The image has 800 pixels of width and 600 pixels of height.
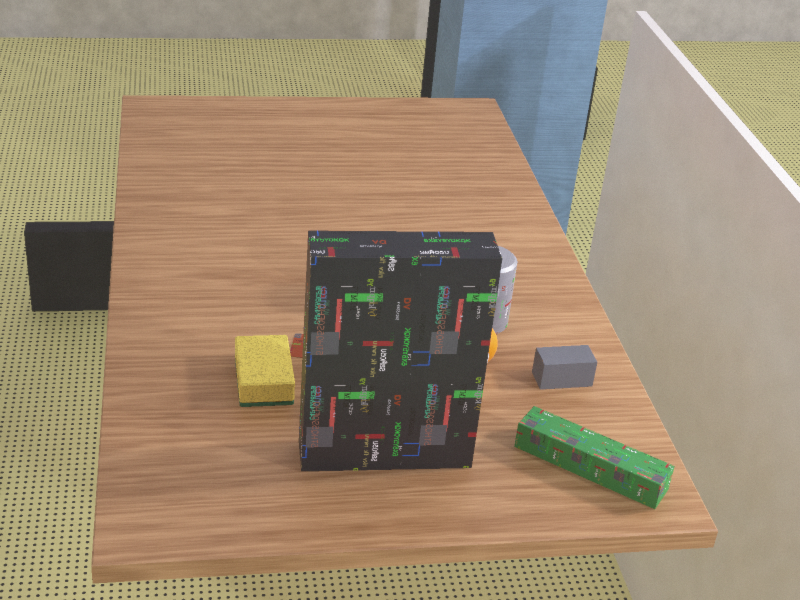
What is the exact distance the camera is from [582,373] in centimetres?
163.7

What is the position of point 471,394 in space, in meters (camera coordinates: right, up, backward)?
(0.083, -0.109, -1.432)

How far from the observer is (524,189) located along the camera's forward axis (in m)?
2.107

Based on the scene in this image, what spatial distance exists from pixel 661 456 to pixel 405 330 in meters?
0.398

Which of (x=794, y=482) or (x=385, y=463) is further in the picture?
(x=794, y=482)

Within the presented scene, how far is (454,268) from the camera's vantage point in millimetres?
1332

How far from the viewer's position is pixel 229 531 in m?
1.375

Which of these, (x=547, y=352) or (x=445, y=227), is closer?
(x=547, y=352)

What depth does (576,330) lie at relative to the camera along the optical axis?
1.763 metres

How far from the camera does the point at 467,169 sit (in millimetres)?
2152

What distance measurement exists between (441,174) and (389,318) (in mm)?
810

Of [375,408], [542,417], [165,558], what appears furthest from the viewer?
[542,417]

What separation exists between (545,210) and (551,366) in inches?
19.41

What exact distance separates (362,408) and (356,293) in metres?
0.159

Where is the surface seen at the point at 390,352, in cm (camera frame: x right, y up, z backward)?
(-1.1, -5.9, -138.4)

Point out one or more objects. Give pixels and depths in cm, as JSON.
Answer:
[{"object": "sponge", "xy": [264, 371], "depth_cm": 156.4}]

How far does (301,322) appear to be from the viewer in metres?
1.725

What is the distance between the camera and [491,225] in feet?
6.545
